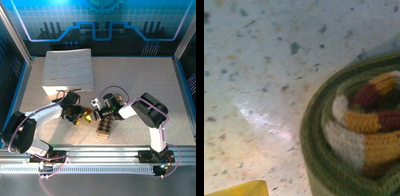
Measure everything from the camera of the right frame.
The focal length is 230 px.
the green sock at (390, 146) alignment move from the tool axis (centimetres; positive means left and up): -1.6, +3.5
depth at the green sock at (390, 146) (centimetres): 6.4
